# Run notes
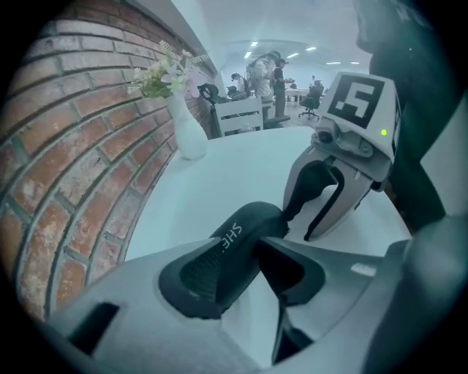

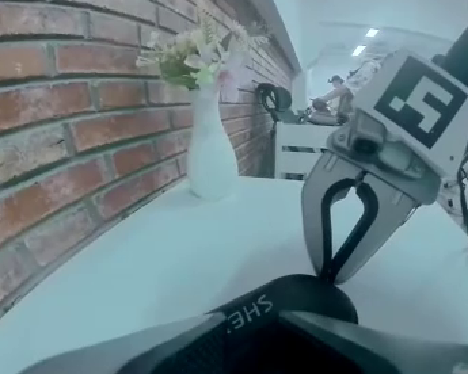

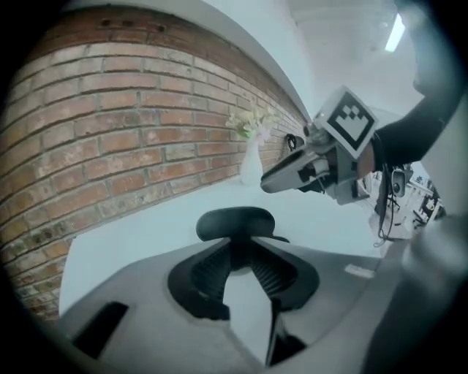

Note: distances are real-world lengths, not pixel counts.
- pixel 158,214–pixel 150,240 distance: 100 mm
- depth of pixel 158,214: 283 mm
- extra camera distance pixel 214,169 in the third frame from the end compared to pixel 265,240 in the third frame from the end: 210 mm
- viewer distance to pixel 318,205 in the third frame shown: 337 mm
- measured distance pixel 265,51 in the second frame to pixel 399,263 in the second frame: 1417 mm
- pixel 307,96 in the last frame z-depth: 1091 mm
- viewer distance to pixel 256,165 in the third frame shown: 457 mm
